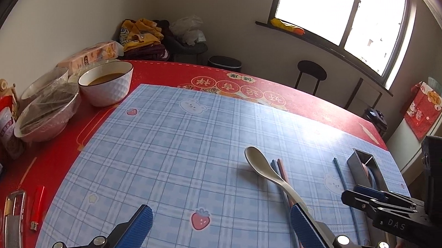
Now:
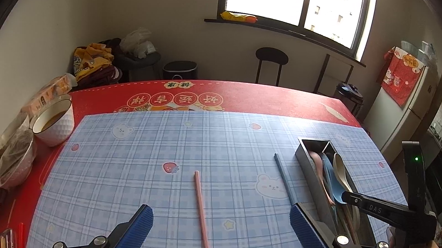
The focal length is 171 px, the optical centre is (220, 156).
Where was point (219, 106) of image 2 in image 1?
[284, 106]
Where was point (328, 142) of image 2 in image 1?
[371, 157]
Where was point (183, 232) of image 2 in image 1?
[273, 215]
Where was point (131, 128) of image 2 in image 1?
[203, 106]
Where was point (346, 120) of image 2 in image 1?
[377, 142]
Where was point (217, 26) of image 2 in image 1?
[266, 31]
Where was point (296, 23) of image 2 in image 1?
[338, 43]
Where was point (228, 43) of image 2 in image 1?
[273, 49]
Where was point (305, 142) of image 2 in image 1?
[357, 152]
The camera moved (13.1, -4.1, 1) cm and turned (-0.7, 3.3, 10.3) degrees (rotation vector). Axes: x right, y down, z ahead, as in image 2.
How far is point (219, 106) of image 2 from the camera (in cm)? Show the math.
Match in image 1: (284, 106)
Lens distortion: too large to triangulate
Depth by eye ≈ 45.2 cm
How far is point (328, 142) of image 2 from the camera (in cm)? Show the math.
Match in image 1: (371, 157)
Lens distortion: too large to triangulate
Depth by eye ≈ 33.6 cm
